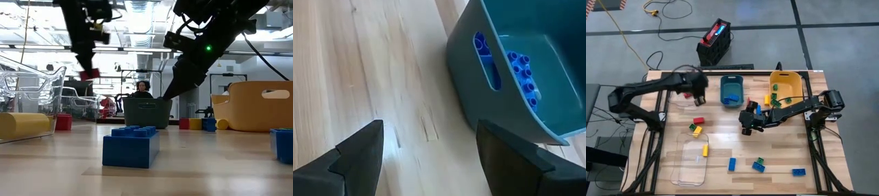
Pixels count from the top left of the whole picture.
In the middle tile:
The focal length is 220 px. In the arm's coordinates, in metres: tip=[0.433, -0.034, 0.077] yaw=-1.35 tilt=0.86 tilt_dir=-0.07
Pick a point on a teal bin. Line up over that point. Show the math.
Teal bin: pixel (541, 49)
Where the gripper would land: (388, 158)
Gap right in the picture ~ 0.202 m
Gap up in the picture ~ 0.150 m
Picture right, in the arm's axes = (cos(yaw), sin(yaw)) = (cos(-1.35), sin(-1.35)) = (0.219, -0.976)
Picture up, in the arm's axes = (-sin(yaw), cos(yaw)) = (0.976, 0.219)
Move = gap right * picture right + gap up * picture up = 0.202 * (0.219, -0.976) + 0.150 * (0.976, 0.219) = (0.191, -0.164) m
Target = tip + move = (0.433, -0.034) + (0.191, -0.164) = (0.624, -0.198) m
Distance to move = sqrt(0.191**2 + (-0.164)**2) = 0.252 m
Already lined up (within 0.02 m)? 0.252 >= 0.02, so no
